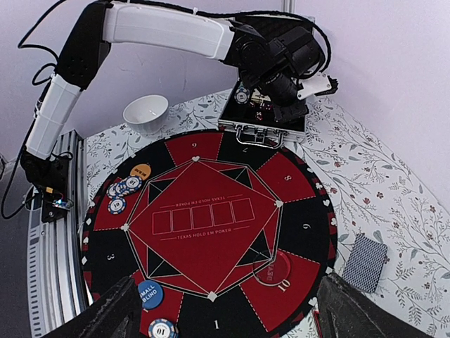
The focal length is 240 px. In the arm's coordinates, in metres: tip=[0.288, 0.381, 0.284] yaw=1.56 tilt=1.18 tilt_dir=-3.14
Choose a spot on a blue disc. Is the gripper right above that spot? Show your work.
Blue disc: at (150, 290)
Spot straight below the gripper: (237, 329)
Offset right in the picture: about -0.135 m
Offset up in the picture: about 0.059 m
Picture right, in the arm's axes = (cos(yaw), sin(yaw)) = (cos(1.56), sin(1.56)) = (0.011, 1.000)
Picture up, in the arm's axes = (-sin(yaw), cos(yaw)) = (-1.000, 0.011)
Move = offset right * picture right + offset up * picture up = -0.135 * (0.011, 1.000) + 0.059 * (-1.000, 0.011) = (-0.060, -0.134) m
Target = tip + move = (0.288, 0.381) + (-0.060, -0.134) = (0.228, 0.247) m
Distance to move = sqrt((-0.060)^2 + (-0.134)^2) = 0.147 m
Lined up (within 0.02 m)? 0.147 >= 0.02, so no
